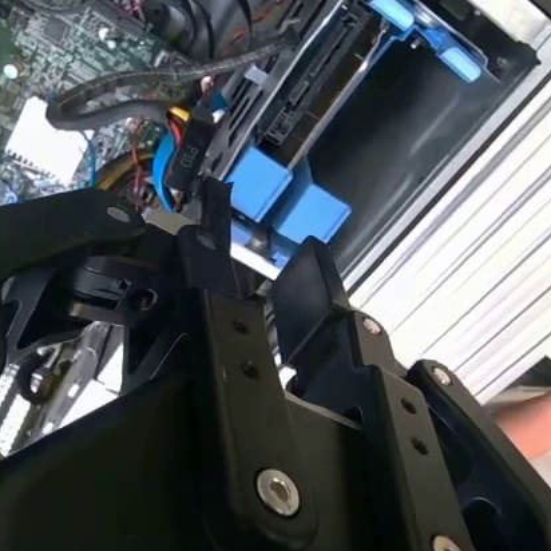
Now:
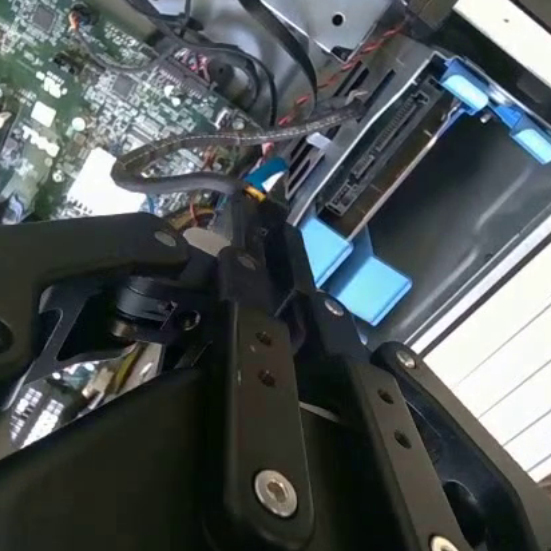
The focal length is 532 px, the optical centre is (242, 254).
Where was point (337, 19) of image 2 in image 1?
out of view
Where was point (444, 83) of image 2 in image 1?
[372, 3]
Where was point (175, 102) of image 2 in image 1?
[111, 45]
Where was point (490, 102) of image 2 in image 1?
[417, 24]
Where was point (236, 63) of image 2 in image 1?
[170, 1]
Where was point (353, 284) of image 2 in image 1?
[295, 213]
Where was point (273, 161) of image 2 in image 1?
[213, 99]
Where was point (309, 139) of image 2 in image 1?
[247, 75]
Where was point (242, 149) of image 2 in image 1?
[183, 92]
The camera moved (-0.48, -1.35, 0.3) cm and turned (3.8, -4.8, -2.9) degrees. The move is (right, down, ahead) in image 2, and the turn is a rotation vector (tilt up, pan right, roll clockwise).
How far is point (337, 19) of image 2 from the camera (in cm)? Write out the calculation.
Match in image 1: out of view, so can't triangulate
Depth by eye: about 22.7 cm
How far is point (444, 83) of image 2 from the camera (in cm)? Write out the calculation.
Match in image 1: (372, 3)
Lens distortion: small
Without the rotation = (372, 3) rotated by (-3.8, 4.8, 2.9) degrees = (428, 47)
Parallax in y = 47 - 83 = -36 px
Pixels from centre = 47 - 254 = -207 px
Depth = (focal length * move down - pixels from centre * move ahead) / parallax = (532 * (-1.35) - (-207) * 0.3) / (-36) = (-718.2 - (-62.1)) / (-36) = -656.1 / (-36) = 18.2 cm
